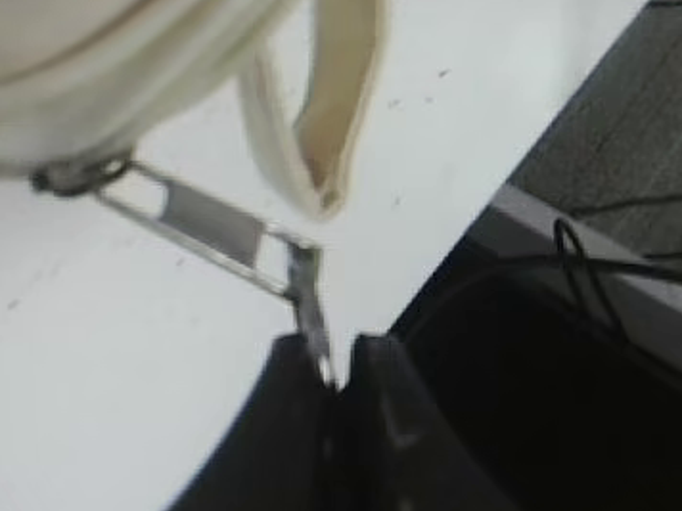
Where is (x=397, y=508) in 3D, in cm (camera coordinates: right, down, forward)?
(0.5, 2.1, 8.3)

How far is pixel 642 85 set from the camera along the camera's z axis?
123.9 centimetres

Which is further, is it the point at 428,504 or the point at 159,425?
the point at 159,425

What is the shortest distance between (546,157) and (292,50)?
99.2cm

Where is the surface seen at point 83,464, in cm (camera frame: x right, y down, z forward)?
(-6.3, 5.1, 23.7)

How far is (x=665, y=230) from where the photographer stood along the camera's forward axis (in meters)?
1.287

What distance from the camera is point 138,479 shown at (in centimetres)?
24.3

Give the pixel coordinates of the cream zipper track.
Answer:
[62, 87]

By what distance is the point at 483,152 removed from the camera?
0.270 meters

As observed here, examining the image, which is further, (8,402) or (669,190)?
(669,190)

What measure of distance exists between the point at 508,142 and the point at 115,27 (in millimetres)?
192

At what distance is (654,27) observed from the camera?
4.057 feet

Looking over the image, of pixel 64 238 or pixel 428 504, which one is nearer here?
pixel 428 504

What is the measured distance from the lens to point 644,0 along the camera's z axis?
0.940 ft

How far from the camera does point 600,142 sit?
122.4cm

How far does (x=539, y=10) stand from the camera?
272 mm

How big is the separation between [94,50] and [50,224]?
13.8cm

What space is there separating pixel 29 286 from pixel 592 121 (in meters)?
1.082
